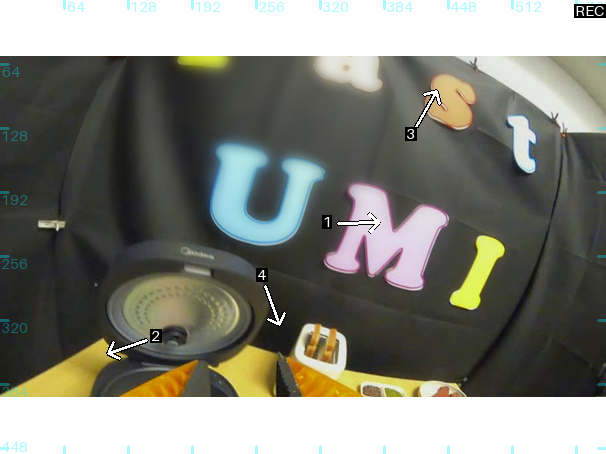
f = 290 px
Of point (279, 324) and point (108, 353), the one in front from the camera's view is point (108, 353).
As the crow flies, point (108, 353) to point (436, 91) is 131 cm.
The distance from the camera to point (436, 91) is 82 cm.
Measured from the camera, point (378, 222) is 85 cm away.
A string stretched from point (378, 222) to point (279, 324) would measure 47 cm.
